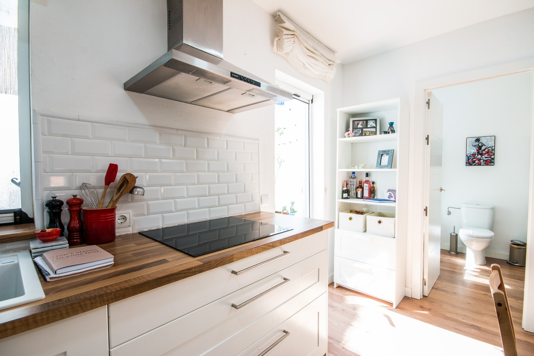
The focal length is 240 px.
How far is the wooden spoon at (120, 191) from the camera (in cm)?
114.3
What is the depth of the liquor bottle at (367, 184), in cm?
271.5
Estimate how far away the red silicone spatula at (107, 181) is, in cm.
111.1
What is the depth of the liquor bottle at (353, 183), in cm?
278.9
